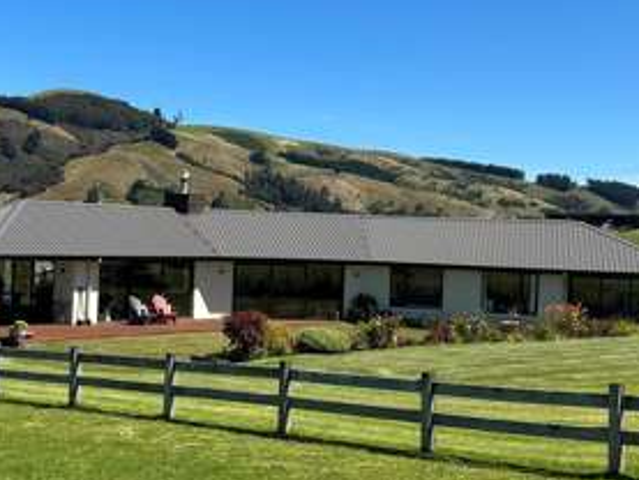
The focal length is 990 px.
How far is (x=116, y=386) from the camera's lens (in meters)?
16.6

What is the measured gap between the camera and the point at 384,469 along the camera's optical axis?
13.0m

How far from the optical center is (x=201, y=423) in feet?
53.3

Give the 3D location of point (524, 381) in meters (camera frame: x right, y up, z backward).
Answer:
(5.40, -3.80, -27.23)

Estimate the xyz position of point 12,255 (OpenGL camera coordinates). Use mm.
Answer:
(-11392, -576, -35848)

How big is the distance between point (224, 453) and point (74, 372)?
501 centimetres

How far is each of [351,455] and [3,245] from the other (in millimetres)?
26045

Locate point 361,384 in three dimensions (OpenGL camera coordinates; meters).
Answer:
(0.57, -2.06, -14.29)

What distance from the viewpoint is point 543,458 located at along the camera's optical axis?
13844mm

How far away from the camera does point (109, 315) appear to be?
40790 mm

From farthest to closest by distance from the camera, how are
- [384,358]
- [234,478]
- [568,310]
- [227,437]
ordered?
[568,310] → [384,358] → [227,437] → [234,478]

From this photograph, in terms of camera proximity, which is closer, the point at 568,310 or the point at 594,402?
the point at 594,402

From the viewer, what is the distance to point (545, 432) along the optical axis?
1316 cm

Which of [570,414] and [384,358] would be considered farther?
[384,358]

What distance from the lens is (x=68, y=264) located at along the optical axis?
127 ft

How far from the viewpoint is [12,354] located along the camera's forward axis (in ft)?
62.8

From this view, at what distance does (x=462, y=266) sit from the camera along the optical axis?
1766 inches

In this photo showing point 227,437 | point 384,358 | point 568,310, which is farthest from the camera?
point 568,310

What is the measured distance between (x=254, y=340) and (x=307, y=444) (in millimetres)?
18183

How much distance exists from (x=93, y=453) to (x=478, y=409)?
9.20m

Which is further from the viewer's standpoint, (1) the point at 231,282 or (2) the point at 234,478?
(1) the point at 231,282

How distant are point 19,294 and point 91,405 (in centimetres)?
2238

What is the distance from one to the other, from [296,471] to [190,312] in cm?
3105
